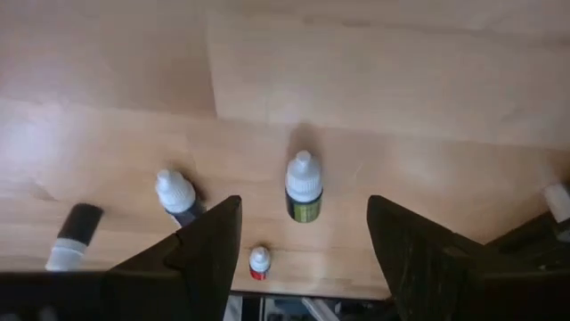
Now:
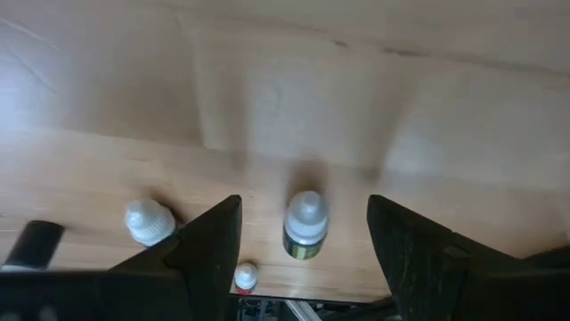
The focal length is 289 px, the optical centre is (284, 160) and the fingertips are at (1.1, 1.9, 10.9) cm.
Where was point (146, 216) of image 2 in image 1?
[172, 183]
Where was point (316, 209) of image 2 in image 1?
[309, 164]
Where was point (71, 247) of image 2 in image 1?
[106, 234]
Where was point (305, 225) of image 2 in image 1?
[302, 179]
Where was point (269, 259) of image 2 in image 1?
[279, 241]
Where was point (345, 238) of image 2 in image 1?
[348, 212]
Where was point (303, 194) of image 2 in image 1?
[299, 154]
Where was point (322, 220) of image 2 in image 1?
[317, 176]
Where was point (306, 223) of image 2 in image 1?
[303, 177]
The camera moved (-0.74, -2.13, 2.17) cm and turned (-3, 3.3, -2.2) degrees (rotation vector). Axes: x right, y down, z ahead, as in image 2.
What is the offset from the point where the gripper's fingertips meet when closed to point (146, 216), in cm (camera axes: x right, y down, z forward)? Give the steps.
Same point in image 1: (172, 183)
Lens distortion: small
Without the rotation = (172, 183) rotated by (3, -3.3, 2.2) degrees = (152, 163)
Parallax in y = 163 - 216 = -53 px
Pixels from centre = 163 - 160 = 3 px
Depth = (focal length · move down - pixels from centre · move ahead) / parallax = (289 · (-2.13) - 3 · 2.17) / (-53) = (-615.57 - 6.51) / (-53) = -622.08 / (-53) = 11.7 cm
Right of the camera = (x - centre x) · depth / focal length = (146 - 284) · 11.7 / 289 = -5.6 cm
Down from the camera = (y - centre y) · depth / focal length = (216 - 160) · 11.7 / 289 = 2.3 cm
Offset = (right, down, depth) - fingertips = (-5.6, 2.3, 11.7) - (1.1, 1.9, 10.9) = (-6.7, 0.4, 0.8) cm
Would the fingertips close on that exact spot? no
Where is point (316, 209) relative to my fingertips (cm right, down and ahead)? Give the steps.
Same point in image 1: (309, 164)
Lens distortion: small
Without the rotation = (309, 164) rotated by (3, -3.3, 2.2) degrees = (292, 150)
Parallax in y = 150 - 209 = -59 px
Pixels from centre = 150 - 160 = -10 px
Depth = (focal length · move down - pixels from centre · move ahead) / parallax = (289 · (-2.13) - (-10) · 2.17) / (-59) = (-615.57 - (-21.7)) / (-59) = -593.87 / (-59) = 10.1 cm
Right of the camera = (x - centre x) · depth / focal length = (316 - 284) · 10.1 / 289 = 1.1 cm
Down from the camera = (y - centre y) · depth / focal length = (209 - 160) · 10.1 / 289 = 1.7 cm
Offset = (right, down, depth) - fingertips = (1.1, 1.7, 10.1) - (1.1, 1.9, 10.9) = (0.0, -0.2, -0.8) cm
Would the fingertips close on that exact spot? yes
